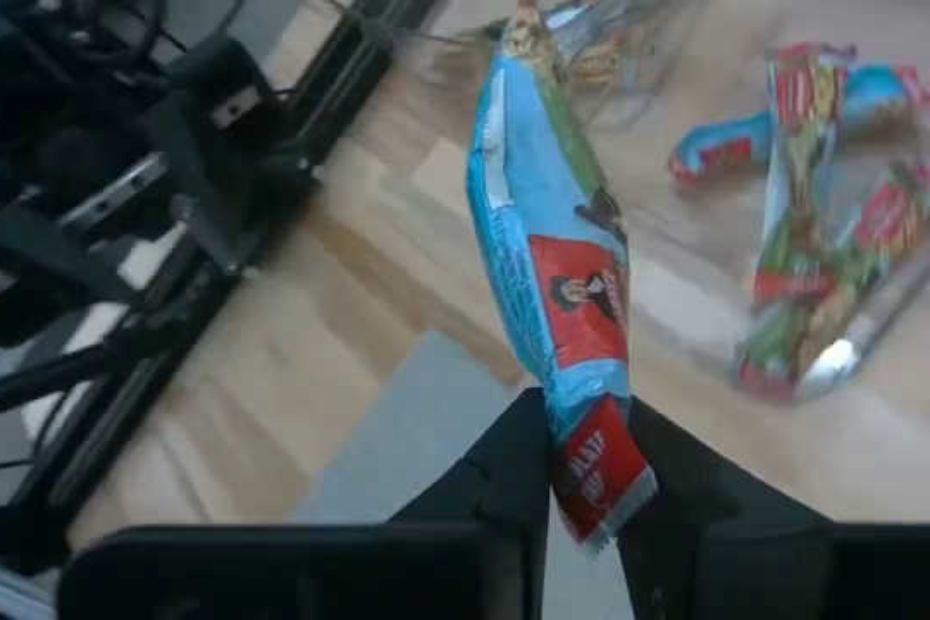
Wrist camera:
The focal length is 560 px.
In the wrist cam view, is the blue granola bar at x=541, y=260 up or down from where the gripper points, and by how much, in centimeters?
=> Up by 3.1 cm.
